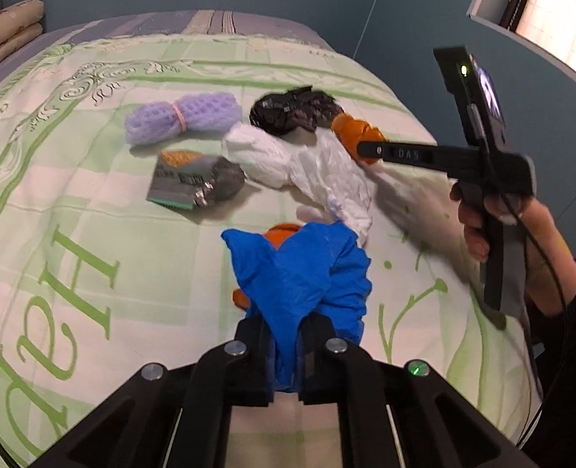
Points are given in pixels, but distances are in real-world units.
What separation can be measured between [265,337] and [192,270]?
100mm

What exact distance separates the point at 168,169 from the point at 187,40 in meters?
0.492

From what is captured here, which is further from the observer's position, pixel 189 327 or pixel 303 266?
pixel 189 327

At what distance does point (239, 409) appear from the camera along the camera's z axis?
118 mm

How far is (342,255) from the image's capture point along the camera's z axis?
0.412 feet

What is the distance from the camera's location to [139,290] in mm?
150

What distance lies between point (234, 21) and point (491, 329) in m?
1.259

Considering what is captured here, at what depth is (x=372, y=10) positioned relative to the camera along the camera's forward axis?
1.096 meters

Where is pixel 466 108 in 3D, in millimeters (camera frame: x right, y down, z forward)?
(126, -87, 140)

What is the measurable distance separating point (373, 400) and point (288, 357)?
0.042 metres

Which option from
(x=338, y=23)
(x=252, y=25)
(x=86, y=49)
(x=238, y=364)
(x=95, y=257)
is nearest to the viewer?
(x=238, y=364)

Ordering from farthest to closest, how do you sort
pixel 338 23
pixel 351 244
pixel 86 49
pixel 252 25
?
pixel 338 23 → pixel 252 25 → pixel 86 49 → pixel 351 244

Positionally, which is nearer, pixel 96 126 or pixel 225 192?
pixel 225 192

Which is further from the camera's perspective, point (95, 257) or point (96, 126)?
point (96, 126)

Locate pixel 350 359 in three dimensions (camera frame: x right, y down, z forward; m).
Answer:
(0.019, 0.038, 0.072)

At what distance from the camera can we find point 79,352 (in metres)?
0.115

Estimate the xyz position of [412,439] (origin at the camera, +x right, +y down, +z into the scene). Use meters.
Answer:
(0.034, 0.055, 0.049)

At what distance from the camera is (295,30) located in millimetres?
913

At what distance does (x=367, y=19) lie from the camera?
3.791 feet

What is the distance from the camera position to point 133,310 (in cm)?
14.1

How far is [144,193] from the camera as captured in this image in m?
0.202

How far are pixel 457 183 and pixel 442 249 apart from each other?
2.75 inches

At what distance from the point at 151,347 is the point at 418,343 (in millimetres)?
179
